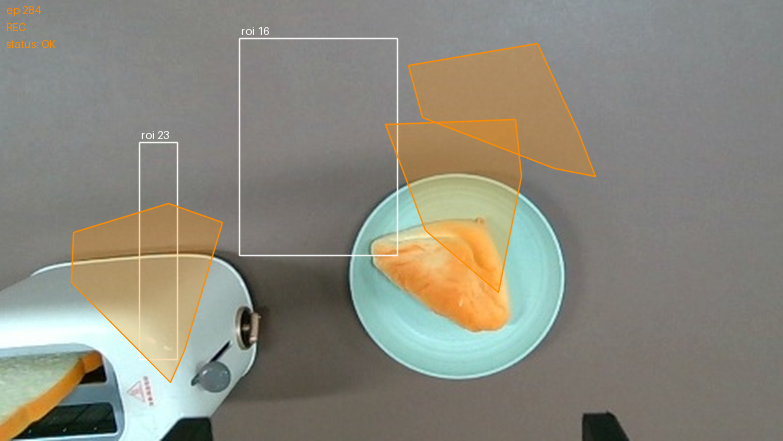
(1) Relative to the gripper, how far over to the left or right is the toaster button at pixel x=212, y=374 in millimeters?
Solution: 168 millimetres to the left
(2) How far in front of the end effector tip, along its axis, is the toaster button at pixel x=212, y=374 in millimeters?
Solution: 307 millimetres
